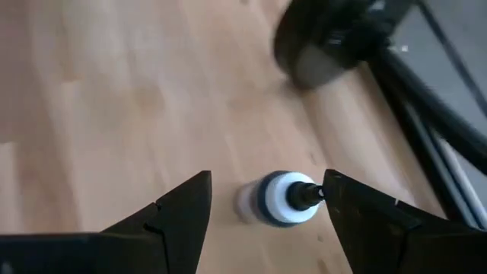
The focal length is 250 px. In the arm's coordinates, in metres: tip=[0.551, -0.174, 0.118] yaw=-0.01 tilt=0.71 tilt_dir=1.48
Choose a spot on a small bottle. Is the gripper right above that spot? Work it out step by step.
Small bottle: at (290, 202)
Where the gripper would land: (249, 203)
Offset right in the picture: about 0.014 m
Offset up in the picture: about -0.008 m
Picture right, in the arm's axes = (cos(yaw), sin(yaw)) = (cos(-0.01), sin(-0.01)) = (1.000, -0.010)
Picture up, in the arm's axes = (-sin(yaw), cos(yaw)) = (0.010, 1.000)
Move = offset right * picture right + offset up * picture up = 0.014 * (1.000, -0.010) + (-0.008) * (0.010, 1.000) = (0.014, -0.008) m
Goal = tip + move = (0.551, -0.174) + (0.014, -0.008) = (0.565, -0.182) m
Length of the move = sqrt(0.014^2 + (-0.008)^2) = 0.016 m
Lined up (within 0.02 m)? 0.016 < 0.02, so yes
